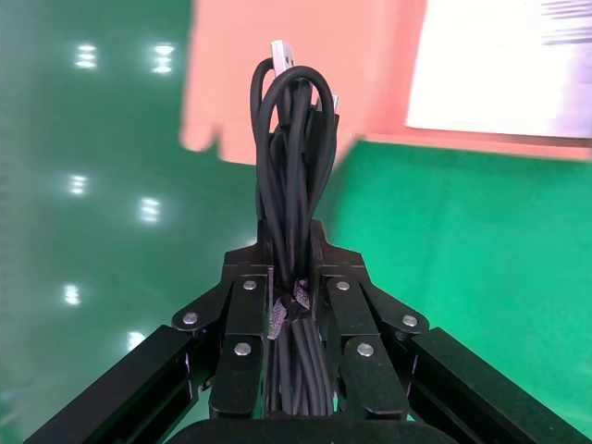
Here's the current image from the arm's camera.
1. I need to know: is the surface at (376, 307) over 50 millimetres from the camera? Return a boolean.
True
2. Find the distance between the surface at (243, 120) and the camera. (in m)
Roughly 0.441 metres from the viewpoint.
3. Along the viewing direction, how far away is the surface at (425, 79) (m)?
Approximately 0.370 metres.
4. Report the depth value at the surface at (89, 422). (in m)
It's about 0.074 metres away.
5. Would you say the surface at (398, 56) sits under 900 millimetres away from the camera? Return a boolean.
True
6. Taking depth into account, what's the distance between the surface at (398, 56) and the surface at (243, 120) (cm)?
16.9 centimetres or so.
